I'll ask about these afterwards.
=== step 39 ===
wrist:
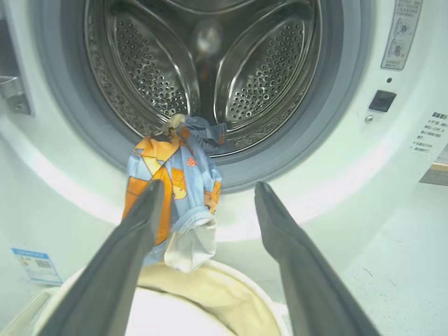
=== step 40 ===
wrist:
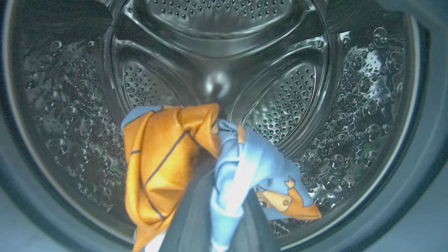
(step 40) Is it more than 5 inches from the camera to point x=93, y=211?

yes

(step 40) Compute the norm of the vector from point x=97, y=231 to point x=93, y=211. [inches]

0.9 inches

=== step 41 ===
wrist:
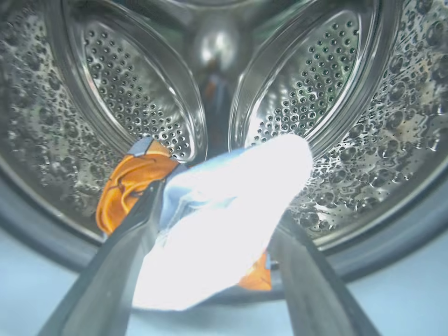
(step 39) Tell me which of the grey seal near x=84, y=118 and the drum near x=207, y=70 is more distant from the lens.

the drum

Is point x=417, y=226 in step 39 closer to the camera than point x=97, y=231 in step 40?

no

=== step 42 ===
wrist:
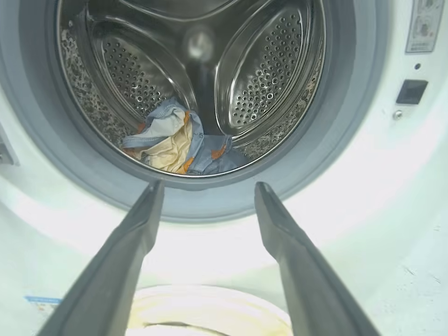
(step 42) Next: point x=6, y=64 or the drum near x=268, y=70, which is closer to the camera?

point x=6, y=64

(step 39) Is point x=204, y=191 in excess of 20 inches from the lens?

no

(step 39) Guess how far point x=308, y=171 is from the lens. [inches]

12.1 inches

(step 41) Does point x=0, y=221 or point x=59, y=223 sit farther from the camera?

point x=59, y=223

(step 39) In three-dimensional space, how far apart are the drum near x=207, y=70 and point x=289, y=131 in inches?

13.7 inches

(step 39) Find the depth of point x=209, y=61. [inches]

21.5 inches

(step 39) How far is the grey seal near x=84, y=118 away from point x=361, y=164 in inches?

13.5 inches

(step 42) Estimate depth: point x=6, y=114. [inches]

7.9 inches

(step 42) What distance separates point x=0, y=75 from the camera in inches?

7.0 inches

